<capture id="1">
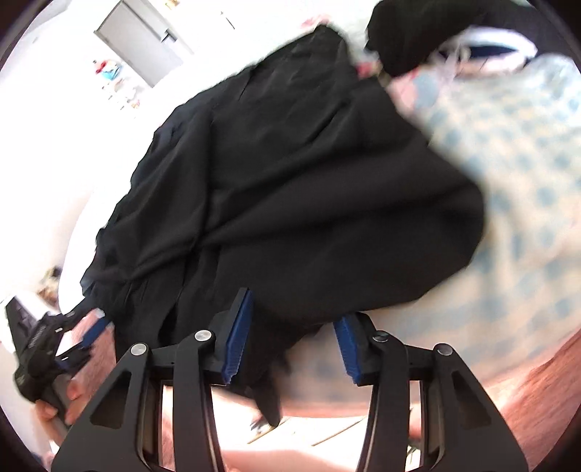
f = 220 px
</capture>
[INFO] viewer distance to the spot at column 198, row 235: 5.8 in
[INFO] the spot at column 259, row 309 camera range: 4.5 in
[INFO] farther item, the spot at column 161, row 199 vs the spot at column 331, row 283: the spot at column 161, row 199
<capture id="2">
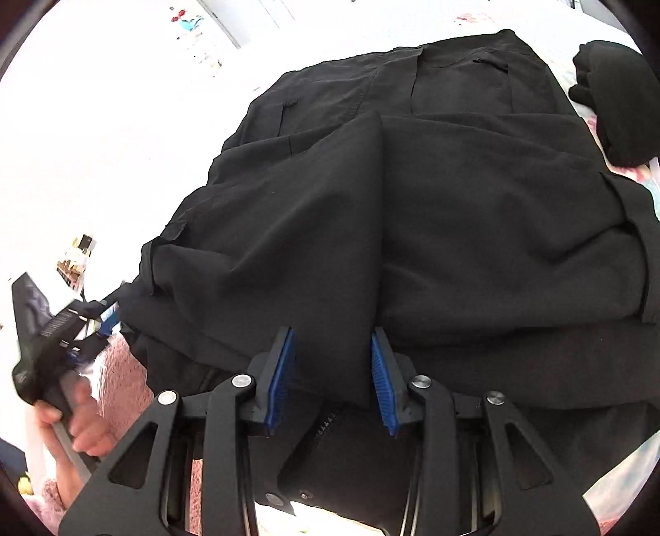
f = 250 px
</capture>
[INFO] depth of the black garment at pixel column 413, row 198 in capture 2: 5.7 in
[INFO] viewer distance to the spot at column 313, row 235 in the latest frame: 5.4 in
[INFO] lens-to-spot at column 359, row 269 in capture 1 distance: 4.1 in
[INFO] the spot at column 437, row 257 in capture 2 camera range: 5.2 in
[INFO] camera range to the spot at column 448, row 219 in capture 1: 3.9 in
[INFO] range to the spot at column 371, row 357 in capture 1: 2.5 in
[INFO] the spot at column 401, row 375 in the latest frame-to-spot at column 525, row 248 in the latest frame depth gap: 1.4 in
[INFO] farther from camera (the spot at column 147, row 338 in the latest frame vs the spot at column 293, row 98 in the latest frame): the spot at column 293, row 98 in the latest frame
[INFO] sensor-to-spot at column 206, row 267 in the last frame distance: 6.5 in
